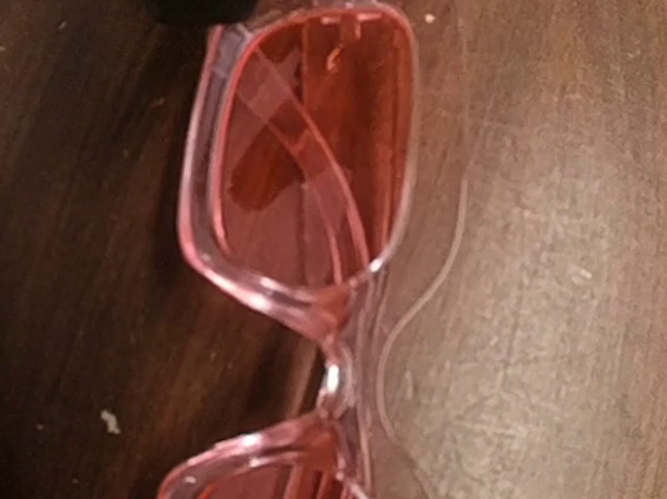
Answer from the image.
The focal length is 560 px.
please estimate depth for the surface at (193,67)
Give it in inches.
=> about 4.5 inches
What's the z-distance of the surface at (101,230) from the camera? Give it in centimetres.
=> about 10.6 centimetres
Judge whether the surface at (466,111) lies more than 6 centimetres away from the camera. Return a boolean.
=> true
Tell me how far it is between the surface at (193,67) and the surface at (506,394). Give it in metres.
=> about 0.092 metres
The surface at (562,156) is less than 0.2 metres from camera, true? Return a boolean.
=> true
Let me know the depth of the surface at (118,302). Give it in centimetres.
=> about 10.2 centimetres
